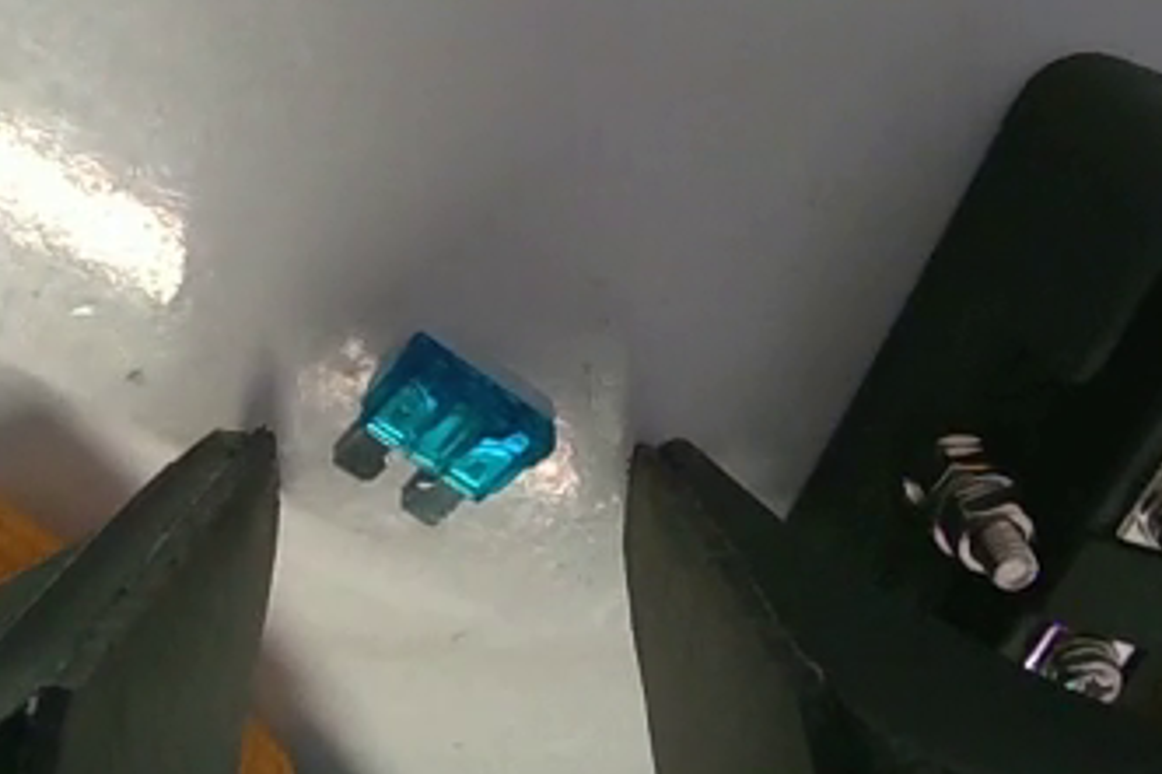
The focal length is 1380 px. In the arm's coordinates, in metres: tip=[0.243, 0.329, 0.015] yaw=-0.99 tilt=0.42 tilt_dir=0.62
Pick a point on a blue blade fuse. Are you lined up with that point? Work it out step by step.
Blue blade fuse: at (470, 429)
Spot straight below the gripper: (423, 466)
Gap right in the image ≈ 0.006 m
Gap up in the image ≈ 0.007 m
Image right, in the arm's axes = (cos(yaw), sin(yaw)) = (cos(-0.99), sin(-0.99)) = (0.549, -0.836)
Image up, in the arm's axes = (-sin(yaw), cos(yaw)) = (0.836, 0.549)
Move = gap right × image right + gap up × image up = 0.006 × (0.549, -0.836) + 0.007 × (0.836, 0.549) = (0.009, -0.001) m
Goal = tip + move = (0.243, 0.329) + (0.009, -0.001) = (0.252, 0.328) m
Length of the move = √(0.009² + (-0.001)²) = 0.009 m
Lined up (within 0.02 m)? 0.009 < 0.02, so yes
